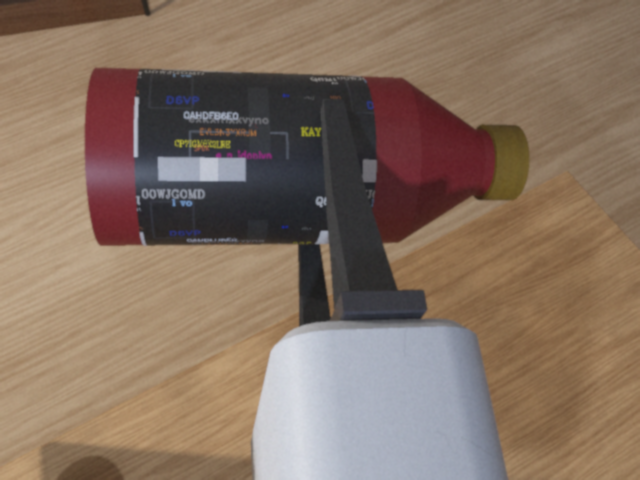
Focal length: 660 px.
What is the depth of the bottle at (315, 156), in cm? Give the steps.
Actual span ≈ 15.8 cm
Edge pixels: (85, 156), (529, 156)
Apparent span = 529 - 85 = 444 px
Depth = focal length * actual span / apparent span = 660 * 15.8 / 444 = 23.5 cm
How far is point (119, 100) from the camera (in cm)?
21.2
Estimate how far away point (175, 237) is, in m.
0.229
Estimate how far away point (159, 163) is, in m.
0.211
